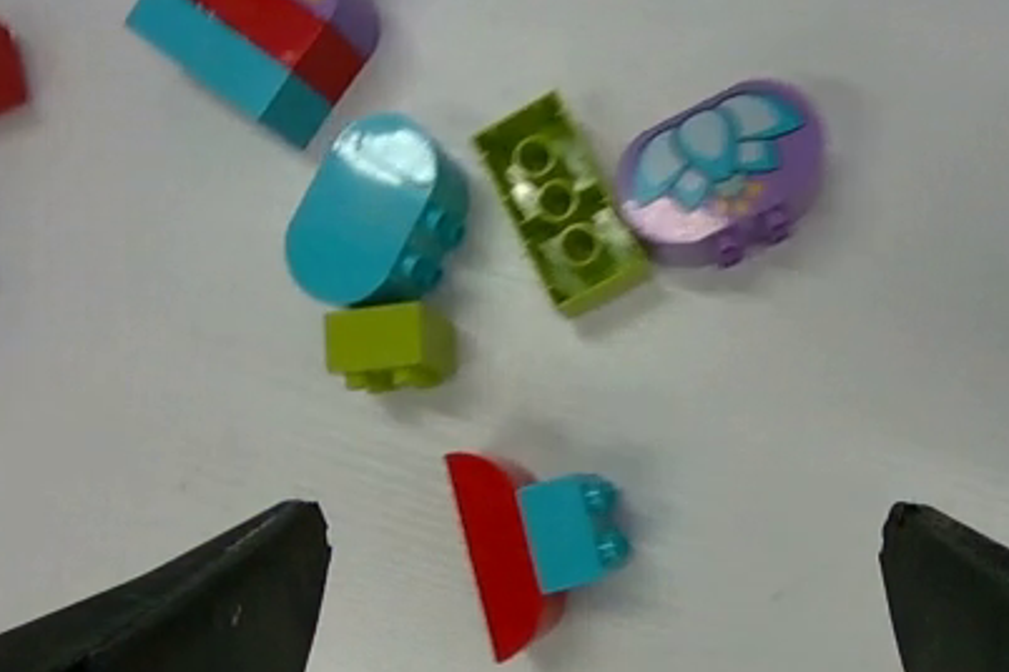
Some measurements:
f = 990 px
Q: Turning the photo upside down by flipping it top to bottom, on which side would the purple lego seen at (x=721, y=179) appear, left or right?
A: right
Q: To tow the lime green brick seen at (x=387, y=347) farther from the purple lego seen at (x=721, y=179), which way should the robot drag it, left or right?
A: left
Q: If a gradient fades the image to black at its bottom edge, which of the red arched lego seen at (x=520, y=610) or the purple lego seen at (x=721, y=179) would be dimmed more?
A: the red arched lego
